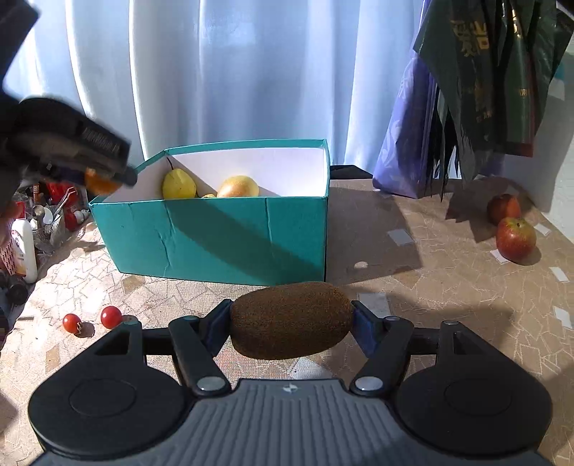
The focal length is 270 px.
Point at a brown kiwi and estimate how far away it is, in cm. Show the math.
Position in the image: (291, 318)
Edge pixels: (230, 328), (352, 313)
Apparent span = sqrt((352 - 230)**2 + (328 - 313)**2) = 123 px
Real span ~ 5.7 cm
Distance from the camera = focal length * real span / apparent span = 270 * 5.7 / 123 = 12.5 cm
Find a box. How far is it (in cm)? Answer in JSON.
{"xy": [222, 236], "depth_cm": 26.0}
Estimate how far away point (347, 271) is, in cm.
31.1
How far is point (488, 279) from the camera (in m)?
0.278
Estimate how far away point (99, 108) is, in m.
0.425
